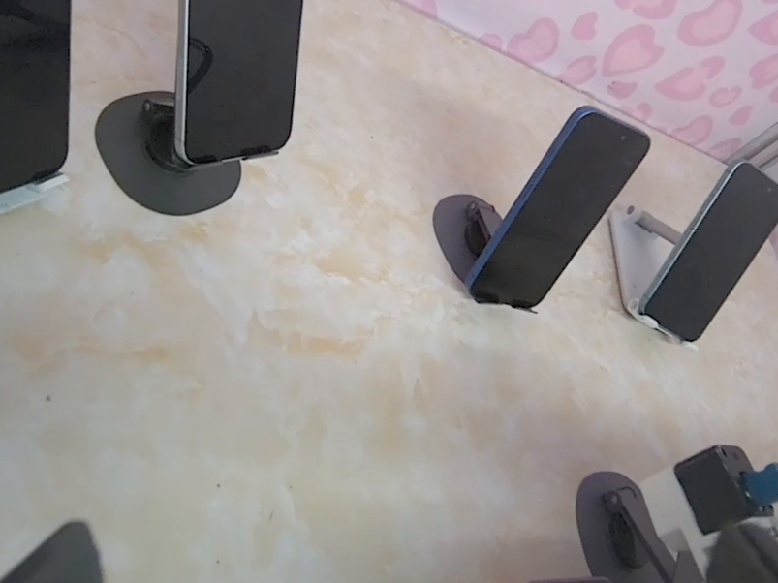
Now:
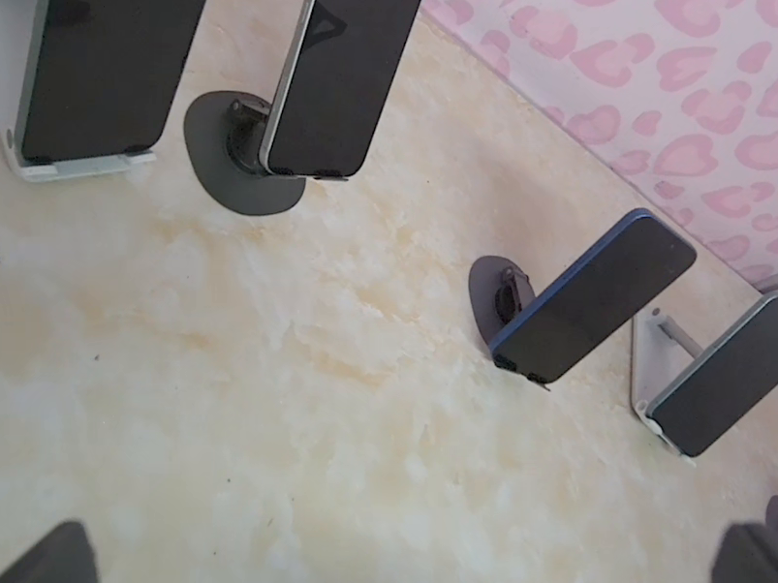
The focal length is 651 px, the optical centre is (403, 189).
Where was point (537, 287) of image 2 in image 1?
[502, 213]
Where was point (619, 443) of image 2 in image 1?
[618, 346]
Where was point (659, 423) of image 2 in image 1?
[654, 317]
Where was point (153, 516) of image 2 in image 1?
[143, 542]
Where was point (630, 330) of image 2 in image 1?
[607, 234]
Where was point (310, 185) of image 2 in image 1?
[245, 169]
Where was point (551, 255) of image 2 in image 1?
[513, 179]
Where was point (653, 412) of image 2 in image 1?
[645, 307]
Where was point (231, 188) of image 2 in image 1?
[161, 191]
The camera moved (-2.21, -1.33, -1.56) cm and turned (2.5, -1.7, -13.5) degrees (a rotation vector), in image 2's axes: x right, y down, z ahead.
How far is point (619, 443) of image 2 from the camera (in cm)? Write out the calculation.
In image 1: (618, 346)
Lens distortion: small, but non-square pixels can throw off triangulation
Depth ≈ 54.9 cm
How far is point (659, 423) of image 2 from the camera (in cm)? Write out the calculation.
In image 1: (654, 317)
Lens distortion: small, but non-square pixels can throw off triangulation
Depth ≈ 55.4 cm
